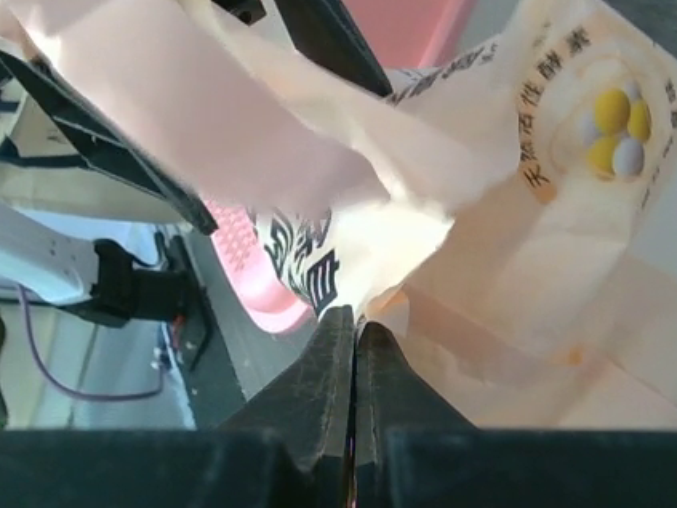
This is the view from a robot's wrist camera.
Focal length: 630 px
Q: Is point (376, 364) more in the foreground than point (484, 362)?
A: yes
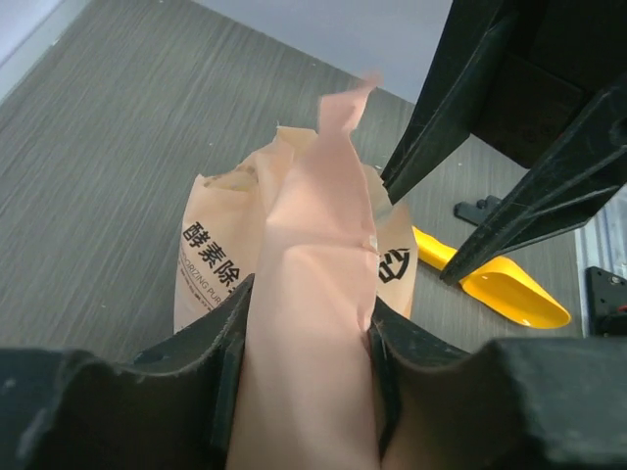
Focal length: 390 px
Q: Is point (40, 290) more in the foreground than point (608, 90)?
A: no
